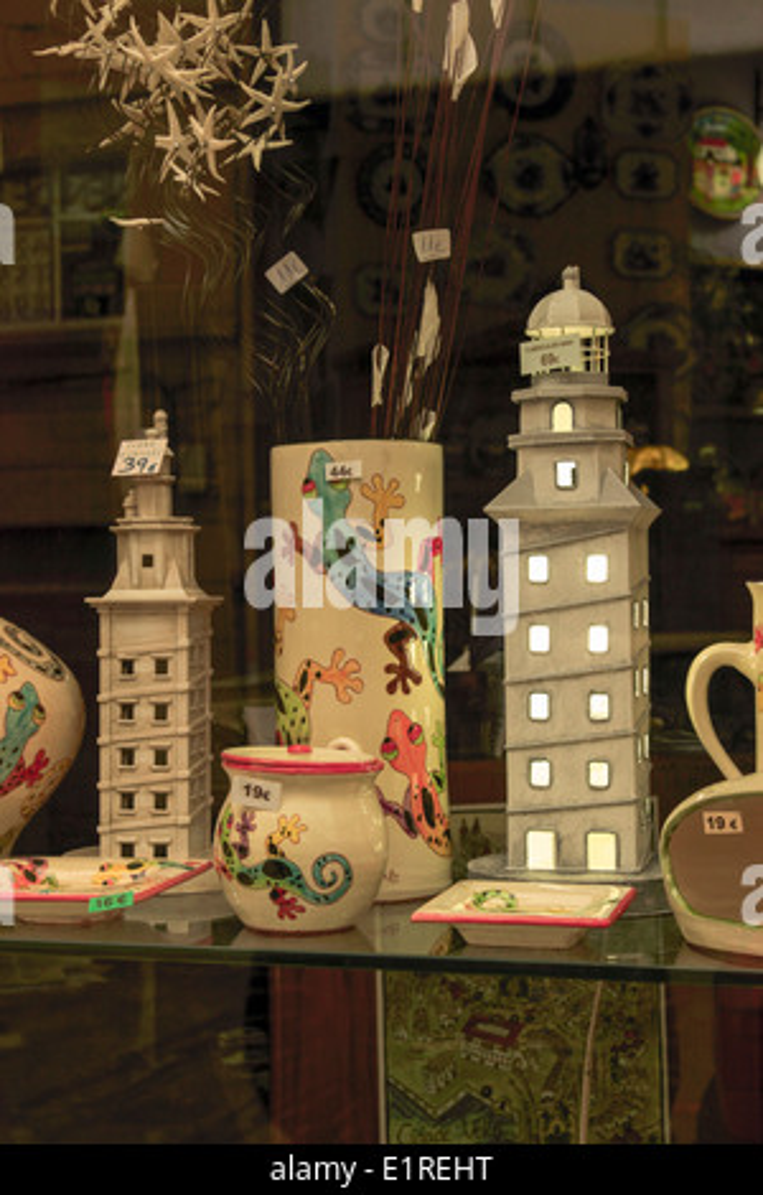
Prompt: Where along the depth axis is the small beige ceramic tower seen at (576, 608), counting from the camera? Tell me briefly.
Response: It's 1.36 m away.

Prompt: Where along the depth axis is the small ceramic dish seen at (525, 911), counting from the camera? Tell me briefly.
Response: It's 1.29 m away.

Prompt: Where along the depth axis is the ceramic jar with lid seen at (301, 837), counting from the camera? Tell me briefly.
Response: It's 1.29 m away.

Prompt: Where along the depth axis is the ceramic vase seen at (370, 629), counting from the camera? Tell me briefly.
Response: It's 1.39 m away.

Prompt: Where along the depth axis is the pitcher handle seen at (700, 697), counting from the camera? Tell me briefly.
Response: It's 1.30 m away.

